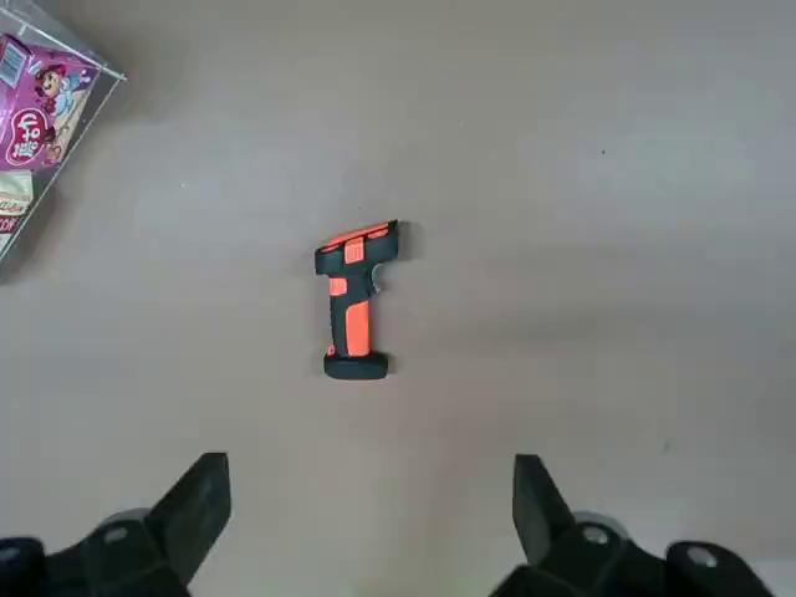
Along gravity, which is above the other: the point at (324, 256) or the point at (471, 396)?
It's the point at (324, 256).
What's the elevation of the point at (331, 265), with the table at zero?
It's 51 millimetres up.
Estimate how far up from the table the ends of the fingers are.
I'd estimate 456 millimetres.
